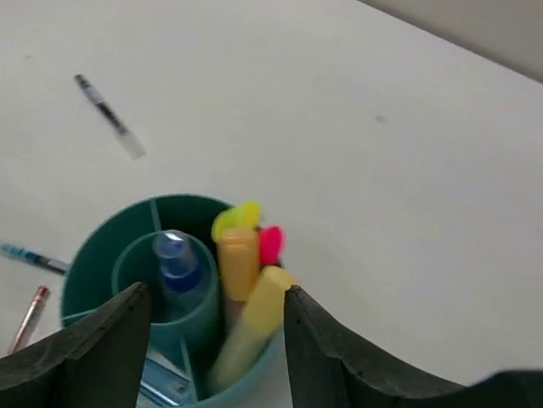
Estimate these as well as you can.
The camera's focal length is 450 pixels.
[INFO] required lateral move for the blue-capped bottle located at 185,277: Left
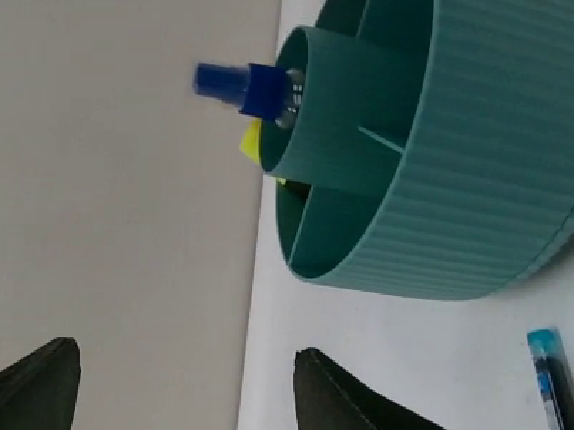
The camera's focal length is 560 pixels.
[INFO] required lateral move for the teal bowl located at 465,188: Right
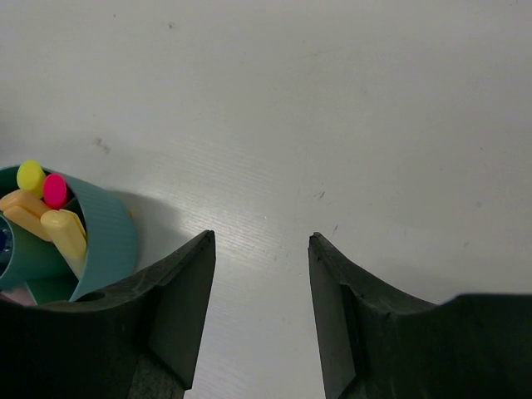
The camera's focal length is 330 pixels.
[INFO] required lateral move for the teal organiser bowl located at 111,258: Left
